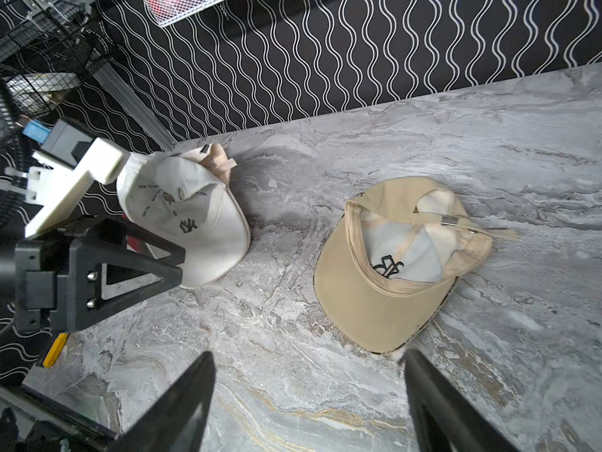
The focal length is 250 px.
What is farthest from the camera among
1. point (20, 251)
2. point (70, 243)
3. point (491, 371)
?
point (491, 371)

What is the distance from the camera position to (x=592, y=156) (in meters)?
0.37

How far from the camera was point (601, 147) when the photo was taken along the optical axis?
371 mm

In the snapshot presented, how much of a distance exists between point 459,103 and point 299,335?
21.63 inches

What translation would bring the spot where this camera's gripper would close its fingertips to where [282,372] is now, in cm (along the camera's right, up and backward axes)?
(-3.2, -15.3, -28.2)

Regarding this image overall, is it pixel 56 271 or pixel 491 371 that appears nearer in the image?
pixel 56 271

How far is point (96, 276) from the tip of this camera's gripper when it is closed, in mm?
206

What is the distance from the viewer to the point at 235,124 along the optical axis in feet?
2.69

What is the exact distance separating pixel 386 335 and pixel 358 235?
0.14m

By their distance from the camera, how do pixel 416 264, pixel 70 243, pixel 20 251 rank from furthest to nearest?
pixel 416 264
pixel 70 243
pixel 20 251

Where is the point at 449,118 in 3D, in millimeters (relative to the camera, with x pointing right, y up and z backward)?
(317, 213, -517)

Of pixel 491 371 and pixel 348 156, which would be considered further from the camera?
pixel 348 156

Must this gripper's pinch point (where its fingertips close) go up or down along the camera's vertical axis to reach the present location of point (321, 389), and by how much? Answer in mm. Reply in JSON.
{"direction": "down", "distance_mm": 159}

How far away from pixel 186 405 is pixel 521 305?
0.39 metres

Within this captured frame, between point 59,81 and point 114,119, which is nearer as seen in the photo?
point 59,81

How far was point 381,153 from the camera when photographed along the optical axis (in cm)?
53.4

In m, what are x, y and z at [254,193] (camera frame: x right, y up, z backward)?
(-0.110, 0.074, -0.617)

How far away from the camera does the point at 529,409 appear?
0.858 ft

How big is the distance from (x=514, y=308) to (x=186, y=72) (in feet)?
2.90

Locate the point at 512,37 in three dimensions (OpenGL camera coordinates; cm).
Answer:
(42.2, 34.9, -47.4)

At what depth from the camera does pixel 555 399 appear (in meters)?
0.26

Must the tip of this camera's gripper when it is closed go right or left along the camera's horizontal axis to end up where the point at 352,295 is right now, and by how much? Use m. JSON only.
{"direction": "right", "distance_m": 0.075}

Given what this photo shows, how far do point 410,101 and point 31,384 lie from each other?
101.0 centimetres

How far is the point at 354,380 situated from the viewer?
338 mm

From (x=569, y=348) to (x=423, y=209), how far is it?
222 millimetres

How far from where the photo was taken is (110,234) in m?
0.23

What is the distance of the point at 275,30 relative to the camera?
1.906 ft
